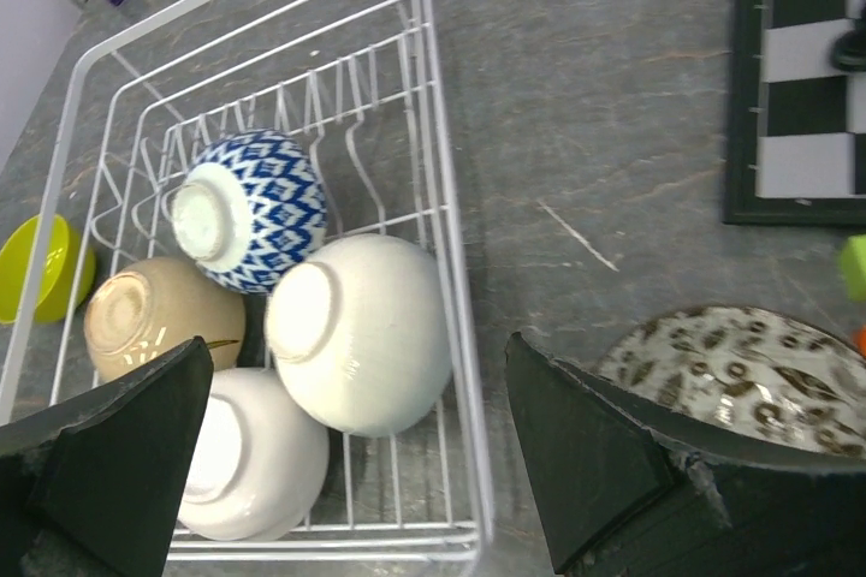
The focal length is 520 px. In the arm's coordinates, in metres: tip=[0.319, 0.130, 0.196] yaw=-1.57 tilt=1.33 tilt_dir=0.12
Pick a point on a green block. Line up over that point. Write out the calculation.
Green block: pixel (858, 251)
Spot straight below the gripper: (492, 434)
Error right in the image ≈ 0.180 m
Error up in the image ≈ 0.068 m
Image right, in the arm's axes = (cos(yaw), sin(yaw)) = (cos(-1.57), sin(-1.57)) = (0.001, -1.000)
Image up, in the arm's axes = (-sin(yaw), cos(yaw)) = (1.000, 0.001)
Move = error right × image right + error up × image up = 0.180 × (0.001, -1.000) + 0.068 × (1.000, 0.001) = (0.068, -0.180) m
Target = tip + move = (0.319, 0.130) + (0.068, -0.180) = (0.387, -0.050) m
Length of the move = √(0.068² + (-0.180)²) = 0.192 m
Lined up before moving (within 0.02 m)? 0.192 ≥ 0.02, so no
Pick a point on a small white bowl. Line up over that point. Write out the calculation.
Small white bowl: pixel (355, 313)
Spot straight below the gripper: (492, 434)
Error right in the image ≈ -0.042 m
Error up in the image ≈ 0.048 m
Image right, in the arm's axes = (cos(yaw), sin(yaw)) = (cos(-1.57), sin(-1.57)) = (0.001, -1.000)
Image up, in the arm's axes = (-sin(yaw), cos(yaw)) = (1.000, 0.001)
Move = error right × image right + error up × image up = -0.042 × (0.001, -1.000) + 0.048 × (1.000, 0.001) = (0.048, 0.042) m
Target = tip + move = (0.319, 0.130) + (0.048, 0.042) = (0.367, 0.172) m
Length of the move = √(0.048² + 0.042²) = 0.064 m
Lined up before moving (within 0.02 m)? 0.064 ≥ 0.02, so no
